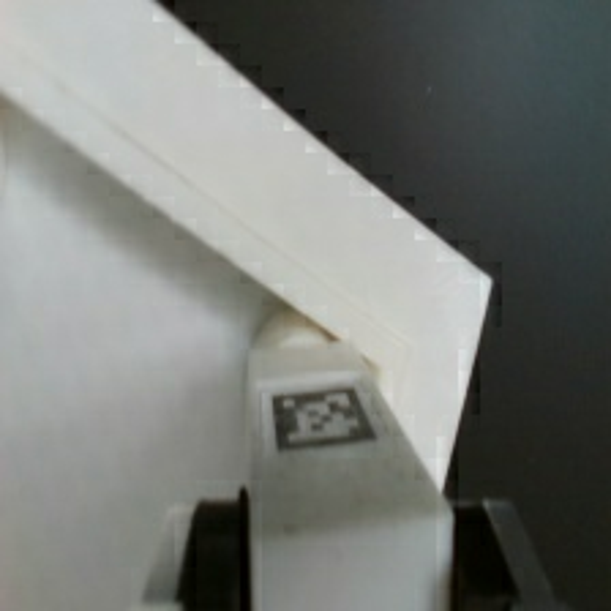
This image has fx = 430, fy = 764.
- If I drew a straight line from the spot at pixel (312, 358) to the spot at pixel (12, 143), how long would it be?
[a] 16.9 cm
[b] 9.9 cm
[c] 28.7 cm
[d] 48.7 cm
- b
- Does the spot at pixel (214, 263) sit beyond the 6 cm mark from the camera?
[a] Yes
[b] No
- a
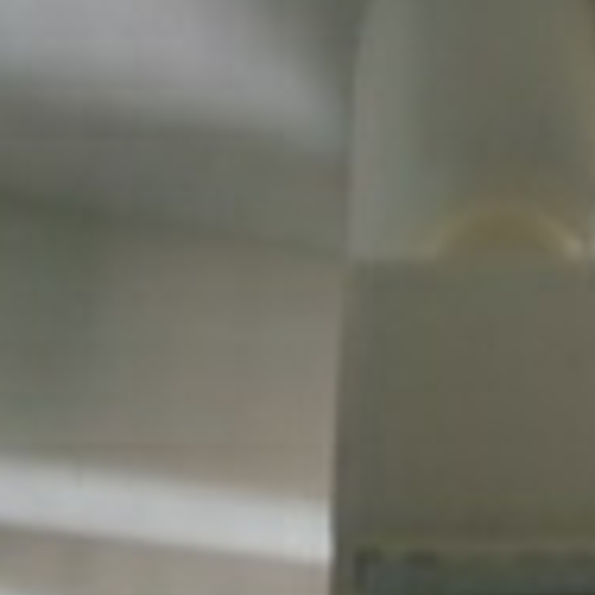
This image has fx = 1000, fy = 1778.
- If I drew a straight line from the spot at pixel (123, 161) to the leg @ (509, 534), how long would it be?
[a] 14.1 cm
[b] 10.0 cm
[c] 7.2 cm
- c
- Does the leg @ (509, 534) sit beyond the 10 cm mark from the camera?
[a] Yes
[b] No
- b
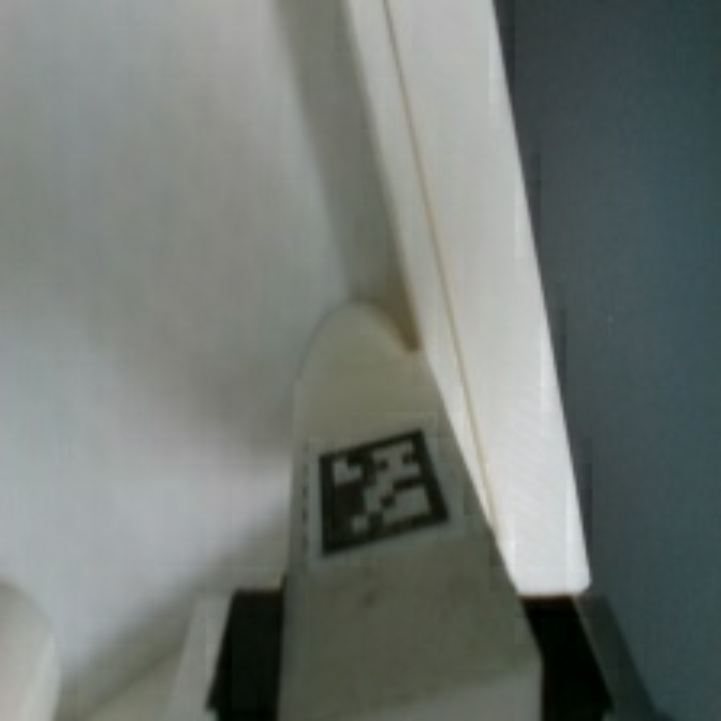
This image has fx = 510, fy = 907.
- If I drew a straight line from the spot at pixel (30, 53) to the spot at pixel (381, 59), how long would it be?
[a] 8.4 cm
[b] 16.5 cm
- a
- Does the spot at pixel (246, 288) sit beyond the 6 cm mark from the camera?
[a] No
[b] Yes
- b
